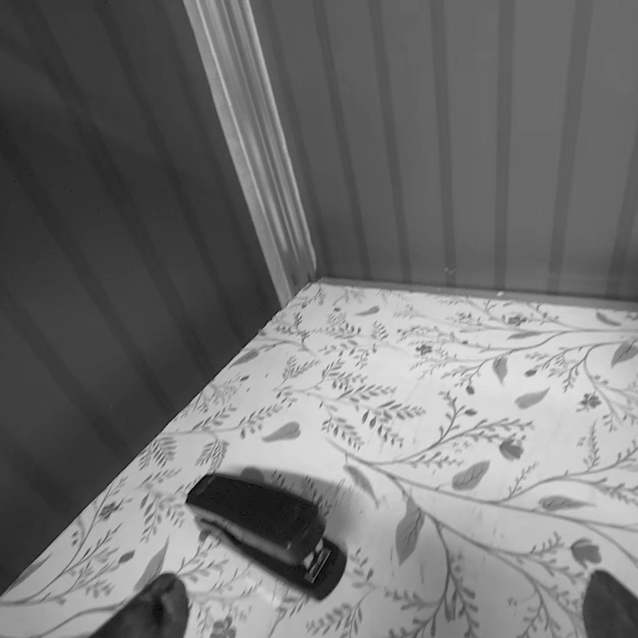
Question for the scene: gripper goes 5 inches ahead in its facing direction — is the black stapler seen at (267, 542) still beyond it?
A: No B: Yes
A
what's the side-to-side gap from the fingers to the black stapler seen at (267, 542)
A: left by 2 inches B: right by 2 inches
A
